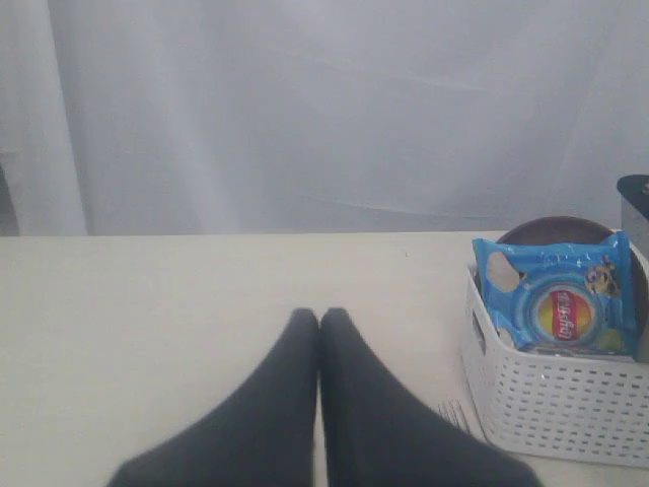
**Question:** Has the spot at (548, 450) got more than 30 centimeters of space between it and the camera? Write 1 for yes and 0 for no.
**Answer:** 1

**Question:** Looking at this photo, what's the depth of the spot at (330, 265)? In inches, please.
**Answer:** It's roughly 25.6 inches from the lens.

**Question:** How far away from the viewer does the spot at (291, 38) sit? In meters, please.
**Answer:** Estimated at 0.671 meters.

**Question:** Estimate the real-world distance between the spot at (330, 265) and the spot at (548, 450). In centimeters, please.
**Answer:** roughly 33.5 centimeters

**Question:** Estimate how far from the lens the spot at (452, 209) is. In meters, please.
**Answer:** Around 0.831 meters.

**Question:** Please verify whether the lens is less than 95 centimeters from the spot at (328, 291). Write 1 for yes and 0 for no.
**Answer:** 1

